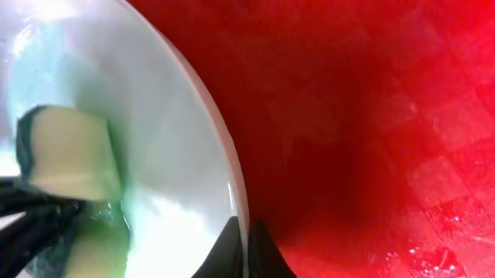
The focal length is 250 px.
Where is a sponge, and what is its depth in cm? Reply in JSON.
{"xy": [66, 161], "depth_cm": 10.8}
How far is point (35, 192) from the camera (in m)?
0.108
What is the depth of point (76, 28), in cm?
11.5
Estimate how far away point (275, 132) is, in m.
0.090
